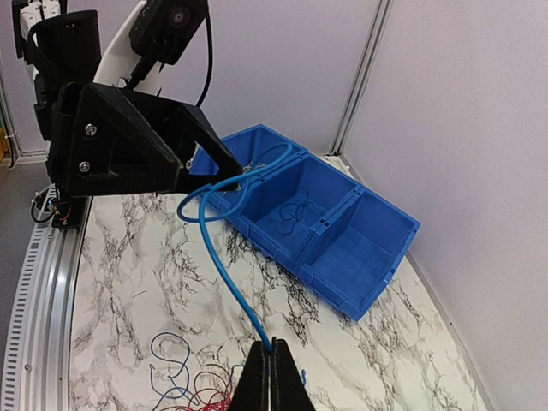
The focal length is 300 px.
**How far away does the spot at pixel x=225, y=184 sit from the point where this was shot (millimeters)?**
Roughly 168 millimeters from the viewpoint.

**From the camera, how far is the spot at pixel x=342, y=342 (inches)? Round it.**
Roughly 18 inches from the viewpoint.

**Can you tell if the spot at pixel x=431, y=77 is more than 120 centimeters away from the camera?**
no

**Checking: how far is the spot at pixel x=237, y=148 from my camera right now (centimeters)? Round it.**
It's about 70 centimeters away.

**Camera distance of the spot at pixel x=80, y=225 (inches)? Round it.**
It's 21 inches away.

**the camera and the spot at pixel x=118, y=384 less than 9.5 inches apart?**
no

